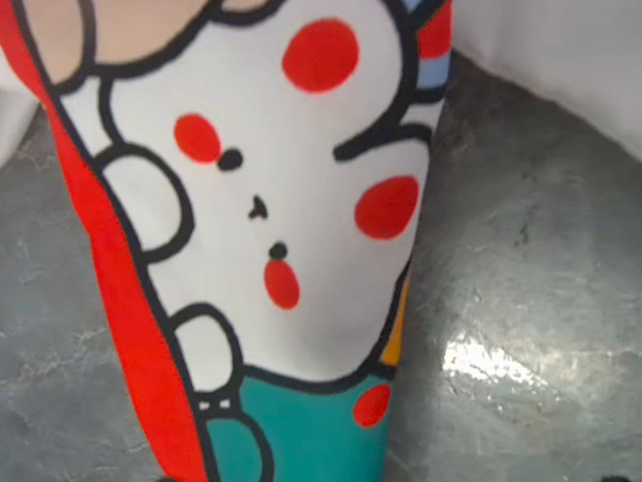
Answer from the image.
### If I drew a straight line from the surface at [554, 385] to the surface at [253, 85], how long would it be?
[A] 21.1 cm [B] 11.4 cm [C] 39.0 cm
[B] 11.4 cm

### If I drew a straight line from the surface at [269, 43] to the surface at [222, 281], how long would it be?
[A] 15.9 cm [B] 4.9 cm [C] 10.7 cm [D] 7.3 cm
[B] 4.9 cm

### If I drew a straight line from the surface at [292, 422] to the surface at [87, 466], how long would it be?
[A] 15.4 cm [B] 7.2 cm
[A] 15.4 cm

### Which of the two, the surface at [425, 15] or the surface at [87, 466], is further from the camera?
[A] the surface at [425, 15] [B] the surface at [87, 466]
[B] the surface at [87, 466]

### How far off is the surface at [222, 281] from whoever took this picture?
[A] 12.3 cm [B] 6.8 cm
[A] 12.3 cm

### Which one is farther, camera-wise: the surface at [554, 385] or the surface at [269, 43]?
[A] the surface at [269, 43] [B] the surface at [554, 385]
[B] the surface at [554, 385]

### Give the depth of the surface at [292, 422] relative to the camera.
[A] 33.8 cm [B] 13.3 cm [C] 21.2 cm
[B] 13.3 cm

